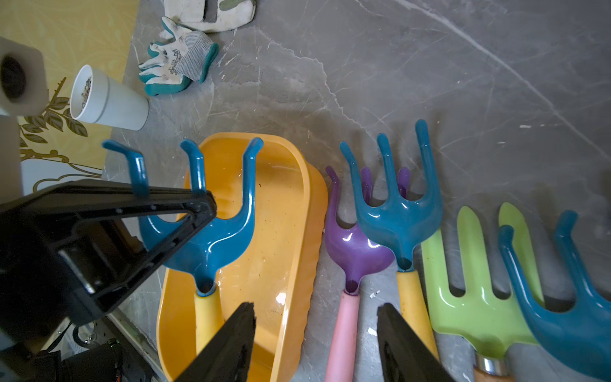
Tell me how far into the scene the spot at (x=530, y=22) sits, measured from the camera. (Unit: centimetres) -> 17.0
Please tell me the depth of the spot at (x=230, y=370) as seen from the camera. (Unit: centimetres) -> 7.2
How far does the spot at (x=426, y=131) lie from the point of view of this shot, in centimetres? -> 19.2
what is distance of the spot at (x=287, y=32) to the camera
(Unit: centimetres) -> 28.7
Where along the depth axis is the spot at (x=275, y=364), counting from the camera, in centimetres? -> 16.4
What's the 3D distance the spot at (x=275, y=364) to the spot at (x=237, y=111), in centimetres? -> 29.0
